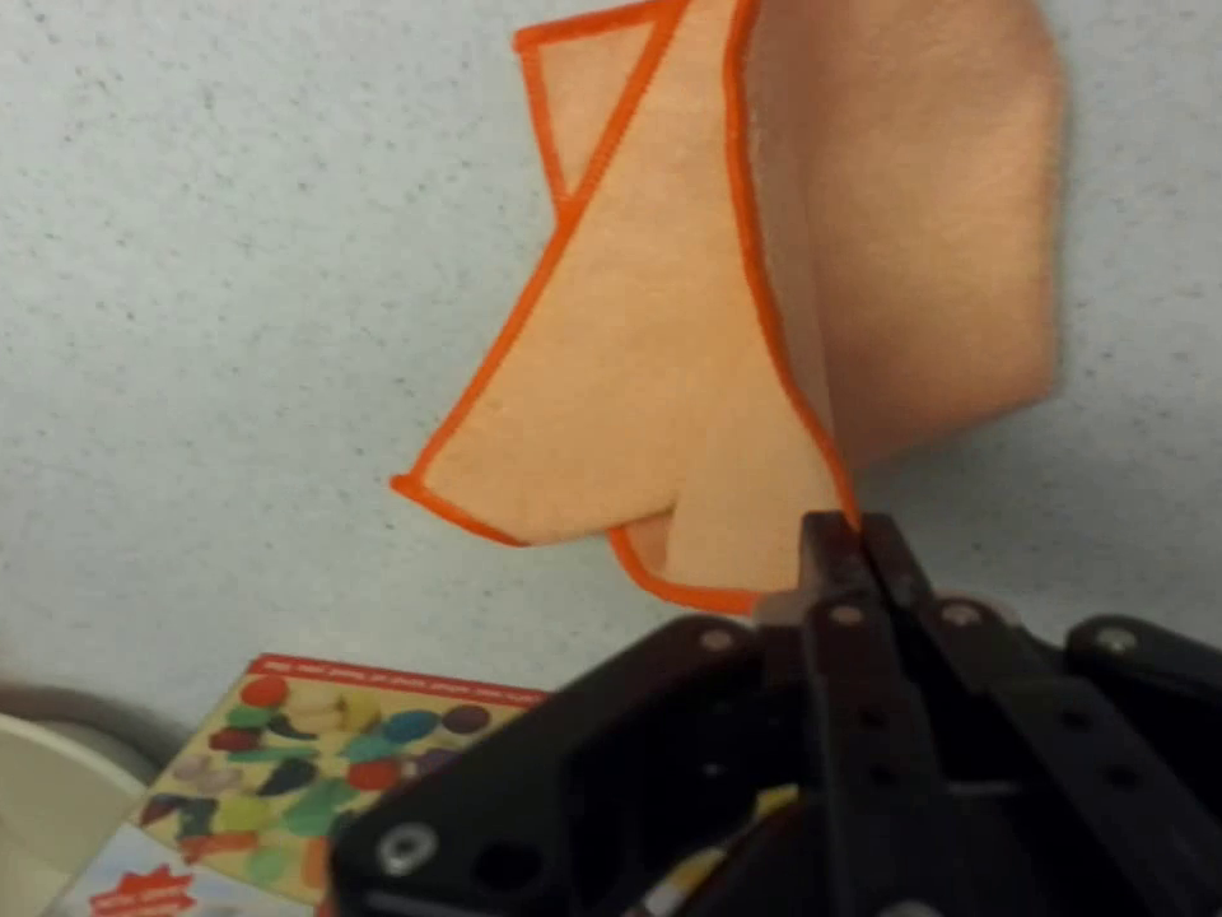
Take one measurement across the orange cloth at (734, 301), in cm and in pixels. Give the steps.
Actual size ≈ 14.9 cm
Endpoints: (523, 295), (1052, 311)
Apparent size = √((1052 − 523)² + (311 − 295)²) = 529 px
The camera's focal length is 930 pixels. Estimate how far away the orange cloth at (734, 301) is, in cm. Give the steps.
Depth = focal length × actual size ÷ apparent size = 930 × 14.9 ÷ 529 = 26.2 cm
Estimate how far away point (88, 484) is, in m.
0.324
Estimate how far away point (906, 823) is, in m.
0.082
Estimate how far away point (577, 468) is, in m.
0.283
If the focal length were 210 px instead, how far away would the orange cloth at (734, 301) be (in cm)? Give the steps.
Depth = focal length × actual size ÷ apparent size = 210 × 14.9 ÷ 529 = 5.9 cm
